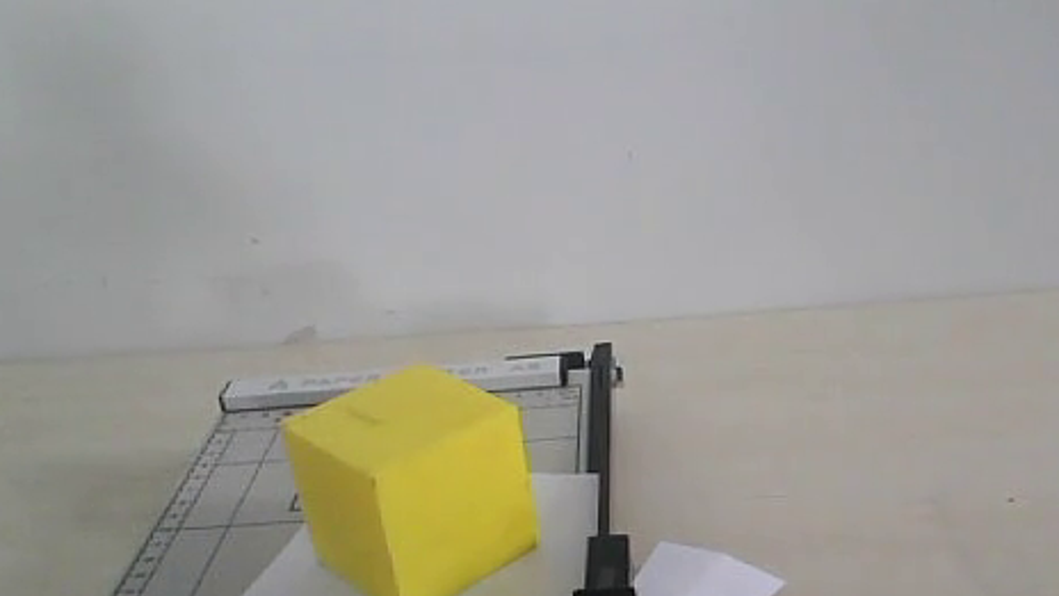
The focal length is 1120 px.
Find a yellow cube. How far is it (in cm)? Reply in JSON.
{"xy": [409, 469], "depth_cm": 37.9}
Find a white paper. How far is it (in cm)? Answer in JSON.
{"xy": [699, 594], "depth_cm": 42.8}
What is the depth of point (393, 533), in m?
0.381
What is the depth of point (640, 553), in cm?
48.6
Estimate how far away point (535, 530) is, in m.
0.429
